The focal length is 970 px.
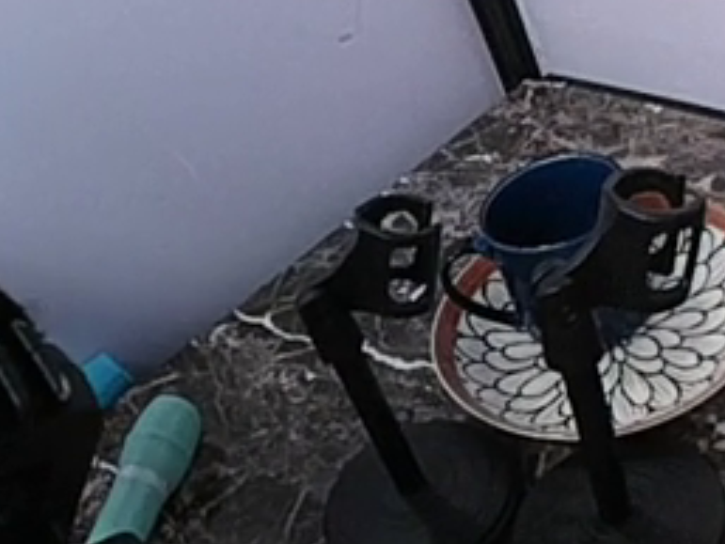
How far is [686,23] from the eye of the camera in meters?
0.713

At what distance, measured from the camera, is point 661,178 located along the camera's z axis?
14.36 inches

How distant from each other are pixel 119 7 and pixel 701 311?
461mm

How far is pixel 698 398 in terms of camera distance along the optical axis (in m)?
0.463

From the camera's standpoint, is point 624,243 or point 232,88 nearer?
point 624,243

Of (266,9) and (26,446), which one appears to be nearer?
(26,446)

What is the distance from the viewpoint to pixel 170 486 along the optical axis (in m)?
0.592

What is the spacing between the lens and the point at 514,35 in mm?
885

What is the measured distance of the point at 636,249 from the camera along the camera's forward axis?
34.9 centimetres

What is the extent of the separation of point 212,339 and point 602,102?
1.224 ft

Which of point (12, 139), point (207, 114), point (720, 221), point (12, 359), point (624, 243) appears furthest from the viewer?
point (207, 114)

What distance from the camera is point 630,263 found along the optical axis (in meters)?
0.353

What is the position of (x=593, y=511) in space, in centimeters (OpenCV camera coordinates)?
(11.5, 11.4, 45.4)

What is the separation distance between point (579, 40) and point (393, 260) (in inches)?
18.71

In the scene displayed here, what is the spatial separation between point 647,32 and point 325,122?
283mm

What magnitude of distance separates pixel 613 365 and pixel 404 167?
390mm

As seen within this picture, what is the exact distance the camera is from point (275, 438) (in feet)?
2.020

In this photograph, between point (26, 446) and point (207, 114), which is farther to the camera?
point (207, 114)

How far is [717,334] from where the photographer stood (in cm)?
52.5

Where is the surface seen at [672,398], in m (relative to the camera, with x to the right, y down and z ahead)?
(0.168, 0.065, 0.500)

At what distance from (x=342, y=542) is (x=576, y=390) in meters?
0.175

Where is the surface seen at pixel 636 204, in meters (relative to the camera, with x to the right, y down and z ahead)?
(0.108, -0.027, 0.370)

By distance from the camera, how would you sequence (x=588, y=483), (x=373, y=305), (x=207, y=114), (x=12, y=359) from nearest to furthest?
(x=12, y=359) → (x=373, y=305) → (x=588, y=483) → (x=207, y=114)
